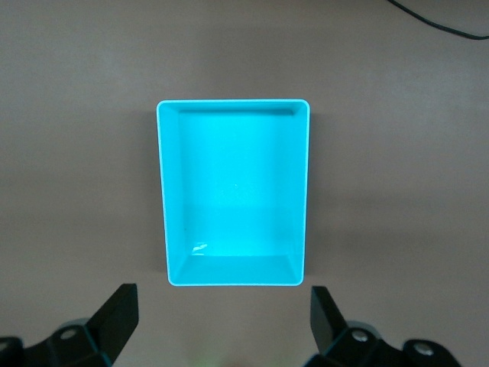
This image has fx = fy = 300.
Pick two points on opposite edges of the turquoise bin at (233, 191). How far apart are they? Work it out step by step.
True size ~ 23.6 cm
Edge pixels: (162, 193), (307, 193)
Size in pixels = 307 - 162 = 145 px
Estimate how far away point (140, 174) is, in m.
0.57
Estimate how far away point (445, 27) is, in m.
0.51
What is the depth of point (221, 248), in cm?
59.4
